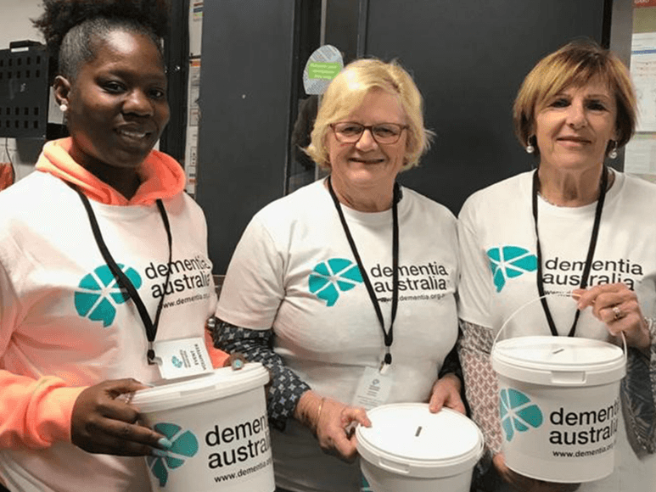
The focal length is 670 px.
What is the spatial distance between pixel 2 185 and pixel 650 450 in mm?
3347

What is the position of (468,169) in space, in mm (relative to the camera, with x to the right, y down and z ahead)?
(425, -233, 2019)

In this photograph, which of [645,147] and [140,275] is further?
[645,147]

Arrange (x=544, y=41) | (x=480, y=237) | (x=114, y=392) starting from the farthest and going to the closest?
(x=544, y=41) > (x=480, y=237) > (x=114, y=392)

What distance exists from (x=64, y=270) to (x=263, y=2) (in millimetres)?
1382

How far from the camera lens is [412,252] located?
5.09 feet

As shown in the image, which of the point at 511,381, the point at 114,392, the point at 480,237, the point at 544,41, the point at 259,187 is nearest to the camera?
the point at 114,392

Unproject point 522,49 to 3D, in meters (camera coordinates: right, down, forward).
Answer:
(0.56, -0.57, 1.93)

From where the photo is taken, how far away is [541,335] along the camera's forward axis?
1.46m

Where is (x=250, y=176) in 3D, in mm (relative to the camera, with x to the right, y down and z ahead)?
(-262, -238, 2282)

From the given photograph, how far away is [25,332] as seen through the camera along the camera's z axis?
3.78 ft

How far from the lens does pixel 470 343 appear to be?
5.11 ft

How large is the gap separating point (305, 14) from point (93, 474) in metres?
1.57

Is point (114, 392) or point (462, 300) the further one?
point (462, 300)

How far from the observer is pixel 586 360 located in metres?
1.27

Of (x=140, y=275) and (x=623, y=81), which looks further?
(x=623, y=81)

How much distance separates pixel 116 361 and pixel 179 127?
78.5 inches

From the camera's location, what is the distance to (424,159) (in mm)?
2062

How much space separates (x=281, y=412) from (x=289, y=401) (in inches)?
1.3

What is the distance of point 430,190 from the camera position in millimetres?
2081

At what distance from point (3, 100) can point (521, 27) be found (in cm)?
255

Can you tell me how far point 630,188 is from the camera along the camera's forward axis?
5.02 ft

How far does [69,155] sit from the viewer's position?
49.2 inches
